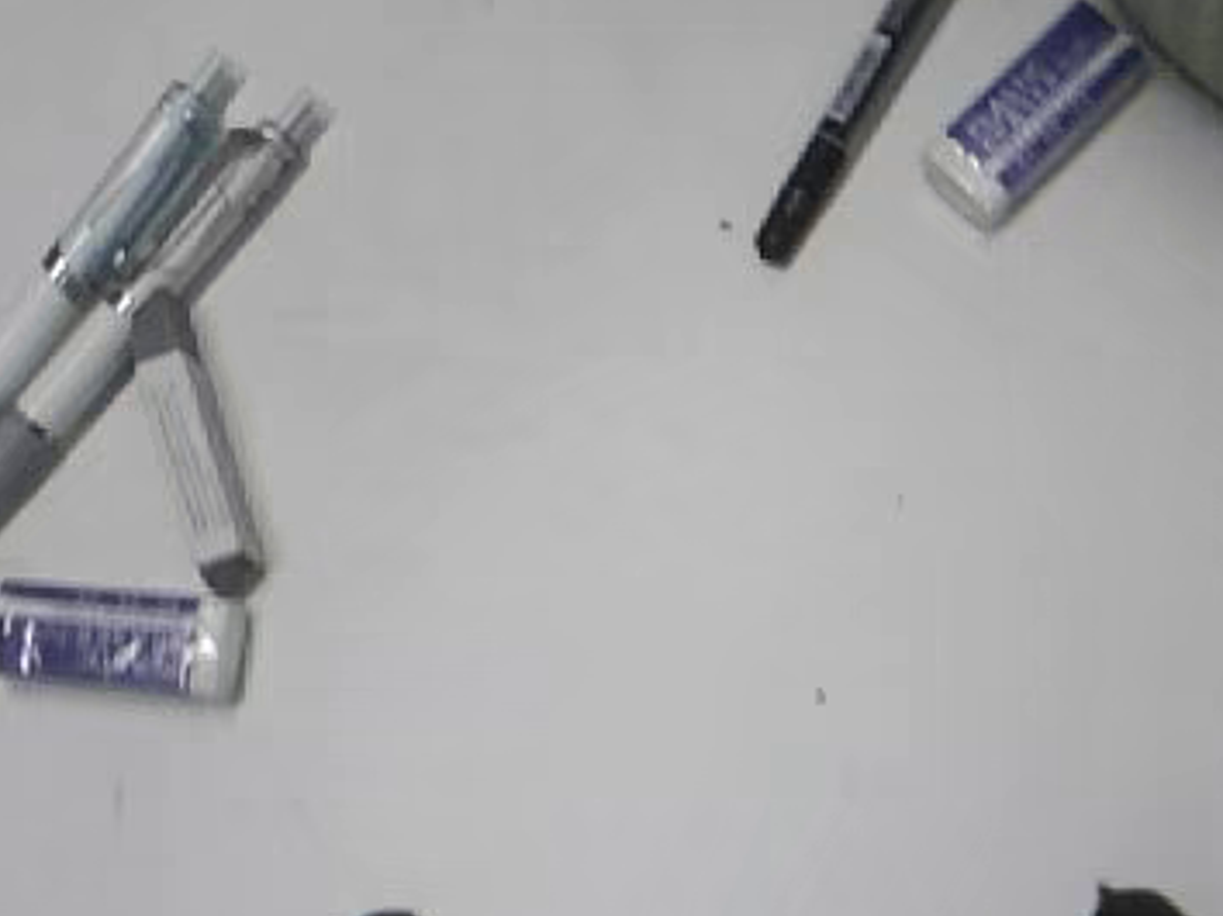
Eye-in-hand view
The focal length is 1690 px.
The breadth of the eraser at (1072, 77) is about 0.022 meters.
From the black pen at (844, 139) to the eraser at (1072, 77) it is 0.049 meters.
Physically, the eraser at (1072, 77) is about 0.050 meters in length.
